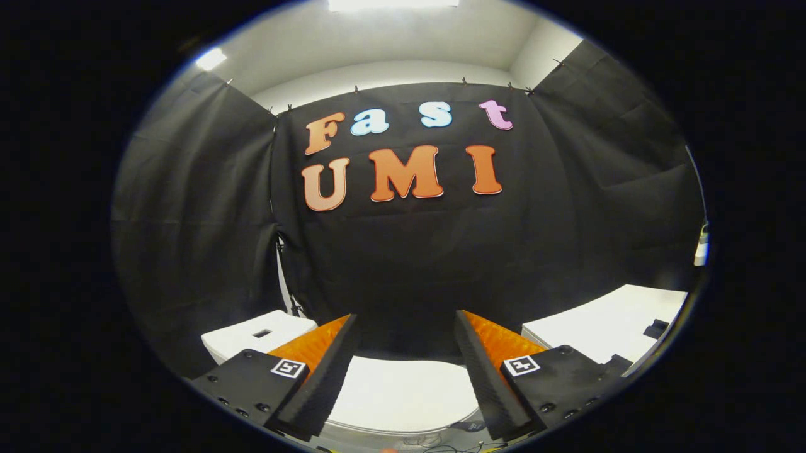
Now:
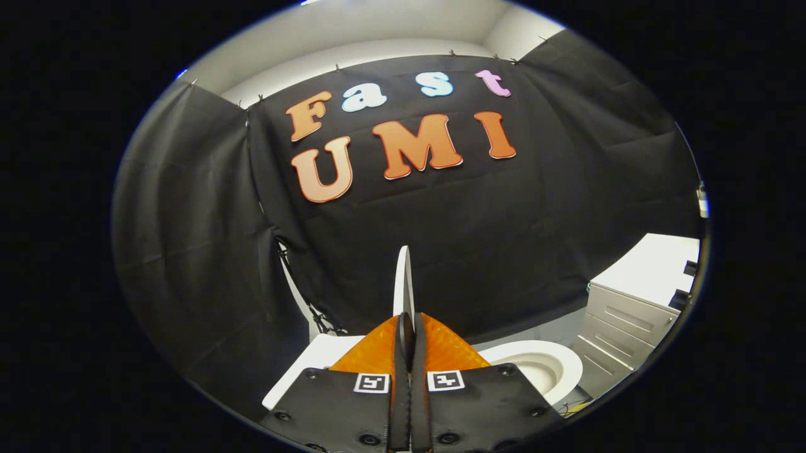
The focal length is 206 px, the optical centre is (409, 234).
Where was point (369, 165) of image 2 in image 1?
[361, 186]
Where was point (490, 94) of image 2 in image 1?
[490, 126]
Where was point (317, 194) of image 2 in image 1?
[315, 203]
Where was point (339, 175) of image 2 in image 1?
[336, 190]
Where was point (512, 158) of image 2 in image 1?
[497, 194]
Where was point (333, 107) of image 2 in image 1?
[343, 129]
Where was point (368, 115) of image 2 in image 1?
[370, 140]
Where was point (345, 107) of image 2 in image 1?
[353, 130]
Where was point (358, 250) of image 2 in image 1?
[339, 257]
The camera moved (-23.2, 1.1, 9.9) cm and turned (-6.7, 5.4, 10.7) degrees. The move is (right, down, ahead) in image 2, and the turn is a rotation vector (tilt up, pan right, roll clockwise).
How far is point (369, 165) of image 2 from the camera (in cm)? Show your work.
In image 1: (361, 186)
Lens distortion: too large to triangulate
Depth ~ 90.7 cm
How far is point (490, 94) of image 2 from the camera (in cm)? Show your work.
In image 1: (490, 126)
Lens distortion: too large to triangulate
Depth ~ 84.1 cm
